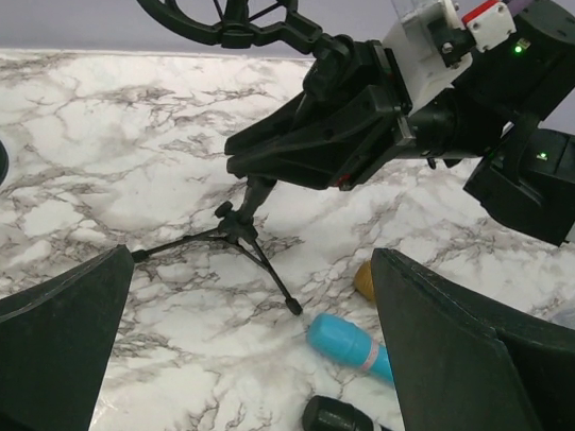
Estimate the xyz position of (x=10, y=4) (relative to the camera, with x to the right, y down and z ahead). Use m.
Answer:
(-0.335, -0.255, 0.480)

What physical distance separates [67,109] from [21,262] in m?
0.206

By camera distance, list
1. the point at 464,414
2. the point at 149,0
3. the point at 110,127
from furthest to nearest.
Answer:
the point at 110,127, the point at 149,0, the point at 464,414

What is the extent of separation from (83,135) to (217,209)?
19.2 centimetres

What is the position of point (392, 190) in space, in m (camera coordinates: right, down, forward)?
(0.158, -0.038, 0.635)

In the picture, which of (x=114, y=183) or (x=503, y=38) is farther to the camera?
(x=114, y=183)

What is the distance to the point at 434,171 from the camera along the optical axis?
0.689 metres

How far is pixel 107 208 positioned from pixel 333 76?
1.048 ft

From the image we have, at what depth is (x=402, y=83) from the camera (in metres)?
0.258

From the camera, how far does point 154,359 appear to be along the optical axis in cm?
40.6

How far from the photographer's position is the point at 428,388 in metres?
0.101

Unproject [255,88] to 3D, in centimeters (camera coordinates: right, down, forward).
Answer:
(-5.0, -19.7, 63.9)

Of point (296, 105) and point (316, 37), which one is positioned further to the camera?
point (296, 105)

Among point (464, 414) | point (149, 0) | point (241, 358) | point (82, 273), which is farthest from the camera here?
point (241, 358)

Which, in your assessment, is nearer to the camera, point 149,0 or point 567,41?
point 149,0

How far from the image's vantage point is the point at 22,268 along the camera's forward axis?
1.319 ft

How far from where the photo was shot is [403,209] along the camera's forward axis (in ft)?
2.043

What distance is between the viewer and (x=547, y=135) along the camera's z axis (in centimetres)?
29.4

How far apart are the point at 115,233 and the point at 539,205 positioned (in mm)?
399

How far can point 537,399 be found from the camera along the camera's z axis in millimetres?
61

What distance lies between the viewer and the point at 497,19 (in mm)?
214

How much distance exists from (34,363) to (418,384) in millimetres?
90

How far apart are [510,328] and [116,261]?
4.43 inches
